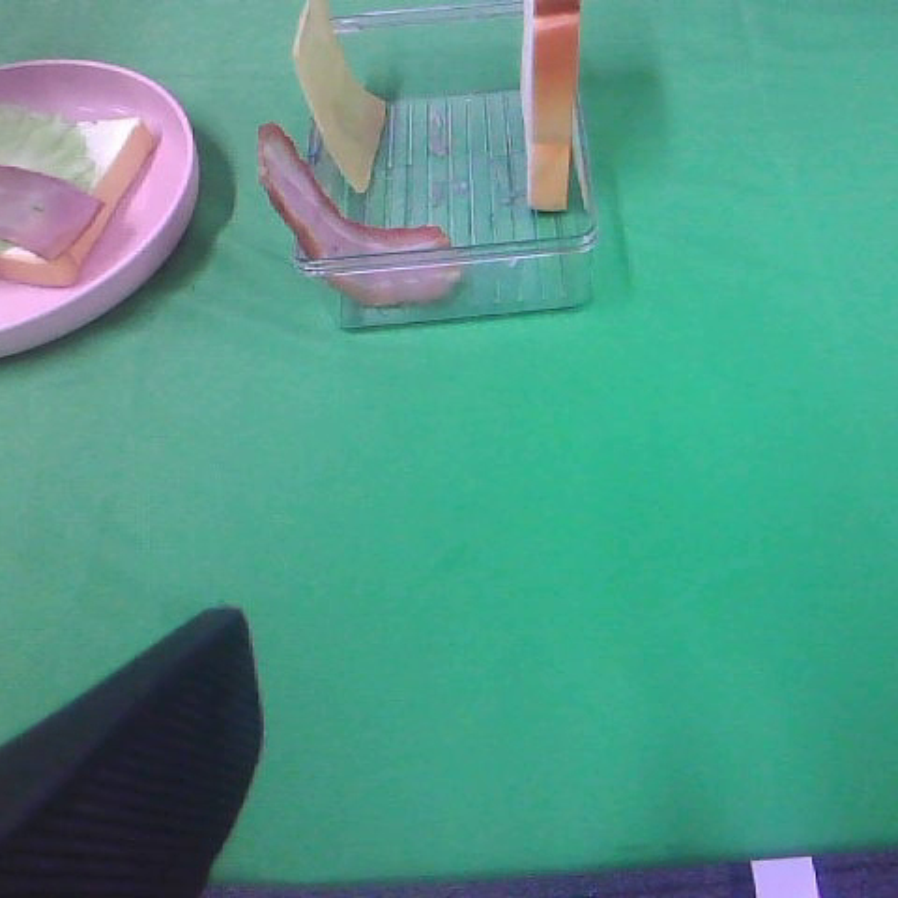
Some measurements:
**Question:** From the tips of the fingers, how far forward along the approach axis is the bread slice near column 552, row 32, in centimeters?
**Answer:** About 33.4cm along the axis.

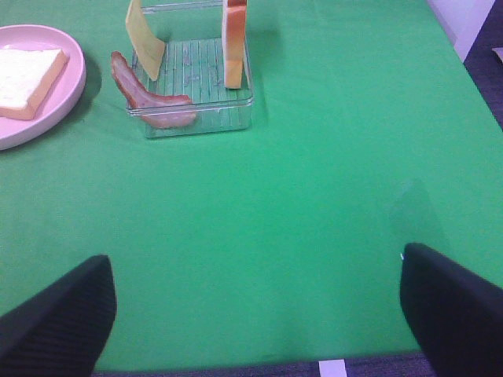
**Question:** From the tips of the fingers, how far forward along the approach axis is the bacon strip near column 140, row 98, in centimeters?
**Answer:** About 32.3cm along the axis.

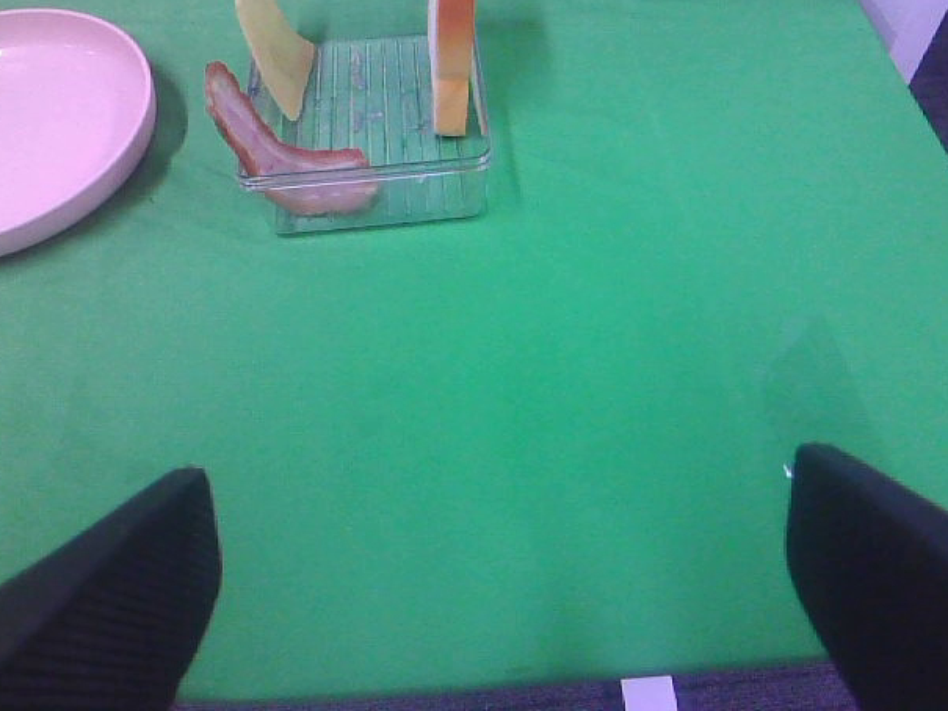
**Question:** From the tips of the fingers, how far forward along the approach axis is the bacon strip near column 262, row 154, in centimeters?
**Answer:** About 32.0cm along the axis.

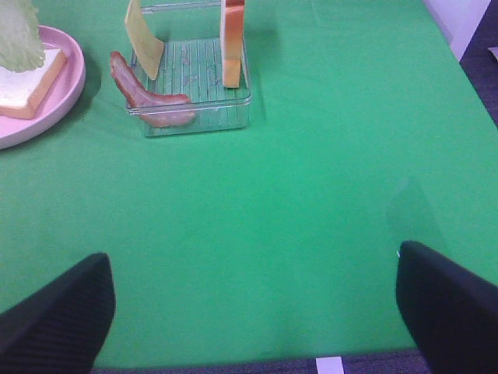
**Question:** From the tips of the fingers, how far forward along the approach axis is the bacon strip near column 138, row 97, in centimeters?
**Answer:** About 32.2cm along the axis.

